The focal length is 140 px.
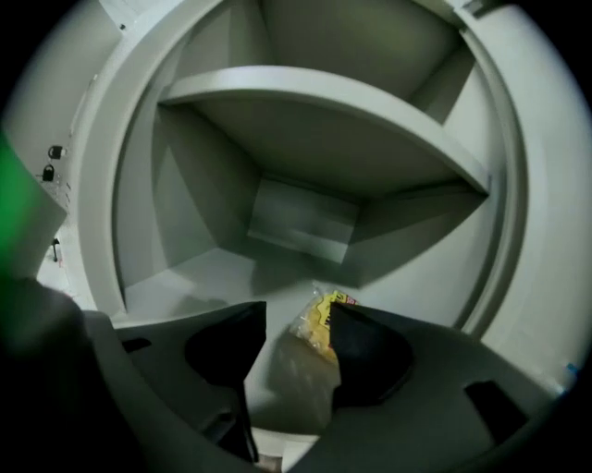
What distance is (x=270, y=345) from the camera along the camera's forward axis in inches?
4.21

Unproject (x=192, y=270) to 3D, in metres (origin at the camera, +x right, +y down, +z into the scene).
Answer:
(-0.153, 0.054, 0.178)

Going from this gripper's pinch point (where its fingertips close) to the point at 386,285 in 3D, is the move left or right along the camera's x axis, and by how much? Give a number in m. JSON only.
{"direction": "right", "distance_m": 0.149}

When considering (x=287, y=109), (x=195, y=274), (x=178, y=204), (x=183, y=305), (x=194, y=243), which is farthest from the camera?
(x=194, y=243)

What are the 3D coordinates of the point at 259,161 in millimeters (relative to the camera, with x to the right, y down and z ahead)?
(-84, -171, 300)

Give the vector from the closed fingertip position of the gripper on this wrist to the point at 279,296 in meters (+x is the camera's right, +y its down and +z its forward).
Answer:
(-0.016, 0.037, 0.084)

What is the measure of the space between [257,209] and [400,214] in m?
0.39

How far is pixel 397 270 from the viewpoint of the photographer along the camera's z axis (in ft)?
0.58

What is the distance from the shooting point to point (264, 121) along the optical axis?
0.371 ft

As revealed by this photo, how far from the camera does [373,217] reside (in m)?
0.31

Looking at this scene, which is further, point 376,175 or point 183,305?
point 376,175

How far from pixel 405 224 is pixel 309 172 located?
0.684 ft

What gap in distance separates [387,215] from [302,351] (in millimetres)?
268

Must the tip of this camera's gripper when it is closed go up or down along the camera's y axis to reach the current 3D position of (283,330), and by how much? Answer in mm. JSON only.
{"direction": "down", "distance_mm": 49}

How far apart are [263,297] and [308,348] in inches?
3.51

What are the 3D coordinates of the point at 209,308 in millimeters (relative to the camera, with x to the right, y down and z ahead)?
(-93, 80, 126)

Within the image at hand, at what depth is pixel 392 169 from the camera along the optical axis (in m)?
0.14

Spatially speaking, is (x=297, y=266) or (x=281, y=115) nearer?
(x=281, y=115)

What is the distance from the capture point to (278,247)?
0.43 meters

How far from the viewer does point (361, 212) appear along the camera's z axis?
0.39 m

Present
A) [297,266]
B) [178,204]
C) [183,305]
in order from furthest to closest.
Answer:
[297,266]
[178,204]
[183,305]

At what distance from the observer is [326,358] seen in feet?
0.34

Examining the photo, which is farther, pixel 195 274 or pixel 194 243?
pixel 194 243

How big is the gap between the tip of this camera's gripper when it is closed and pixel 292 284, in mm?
133

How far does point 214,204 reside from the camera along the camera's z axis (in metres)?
0.23

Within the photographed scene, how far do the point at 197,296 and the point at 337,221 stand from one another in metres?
0.40

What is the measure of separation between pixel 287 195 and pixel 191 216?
29.2 centimetres
